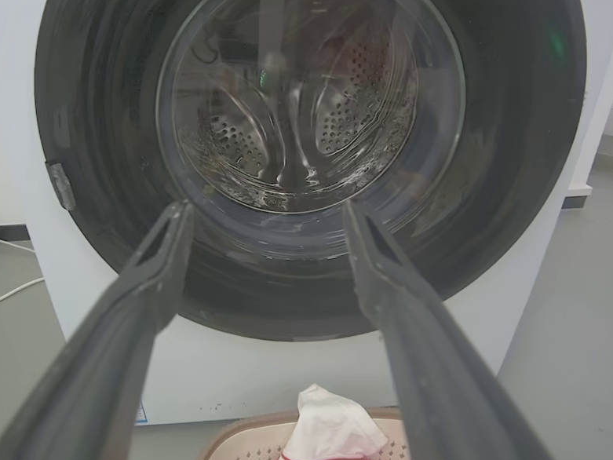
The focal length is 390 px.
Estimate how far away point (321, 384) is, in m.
0.553
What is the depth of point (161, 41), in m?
0.341
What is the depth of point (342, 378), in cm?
55.1
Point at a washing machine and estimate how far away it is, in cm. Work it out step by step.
Location: (259, 67)
Edge pixels: (9, 170), (564, 170)
Apparent size = 564 - 9 = 555 px
Actual size ≈ 54.8 cm
Depth = focal length · actual size / apparent size = 390 · 54.8 / 555 = 38.5 cm
